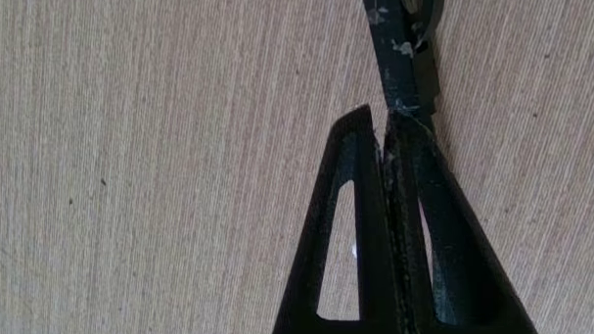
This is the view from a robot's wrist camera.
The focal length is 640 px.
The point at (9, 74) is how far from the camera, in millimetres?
161 mm

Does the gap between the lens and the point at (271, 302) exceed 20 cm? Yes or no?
no

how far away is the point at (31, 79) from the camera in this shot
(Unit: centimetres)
16.0 cm

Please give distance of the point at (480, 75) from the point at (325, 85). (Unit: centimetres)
3.3 cm

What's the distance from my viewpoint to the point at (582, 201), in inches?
5.1 in

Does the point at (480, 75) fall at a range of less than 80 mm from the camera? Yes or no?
no

